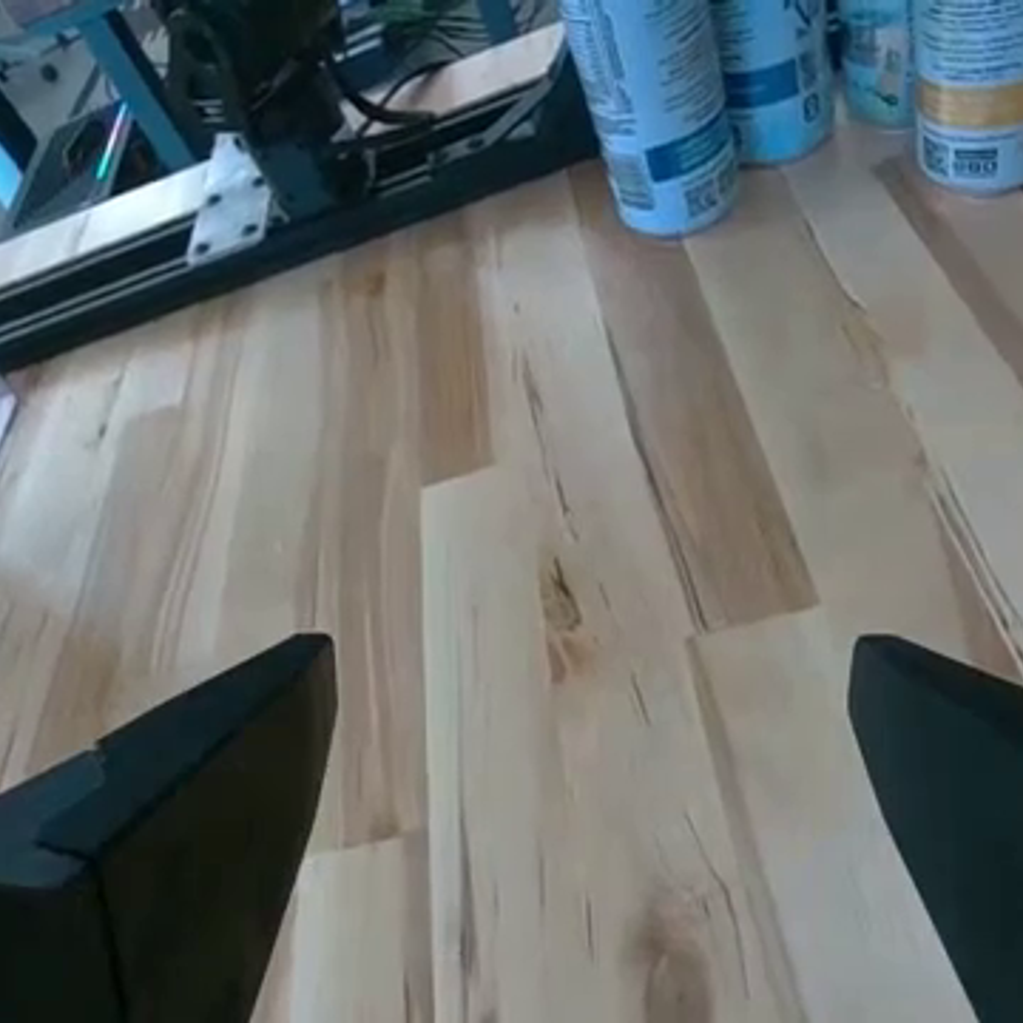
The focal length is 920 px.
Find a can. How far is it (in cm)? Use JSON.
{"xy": [683, 132], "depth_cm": 39.2}
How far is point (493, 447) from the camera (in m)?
0.379
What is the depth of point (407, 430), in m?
0.403
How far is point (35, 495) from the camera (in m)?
0.469
